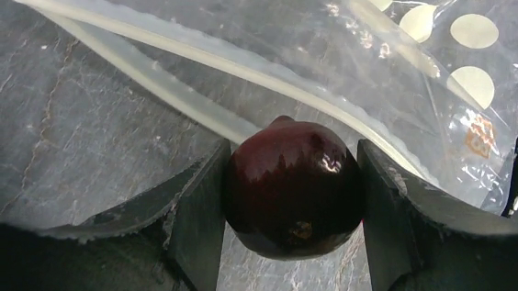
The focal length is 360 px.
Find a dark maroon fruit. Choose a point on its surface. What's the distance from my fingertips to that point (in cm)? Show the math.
Where the fingertips would meet: at (293, 146), depth ~ 14.9 cm
Dark maroon fruit: at (292, 183), depth ~ 11.6 cm
Ahead = object depth - fingertip depth = 11.6 - 14.9 = -3.3 cm
Right of the fingertips ~ 0.0 cm
Down from the fingertips ~ 0.7 cm
Straight-line distance = sqrt(ahead**2 + right**2 + down**2) = sqrt((-3.3)**2 + 0.0**2 + 0.7**2) = 3.4 cm
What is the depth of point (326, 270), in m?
0.197
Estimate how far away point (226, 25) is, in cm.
20.0
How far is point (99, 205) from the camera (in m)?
0.170
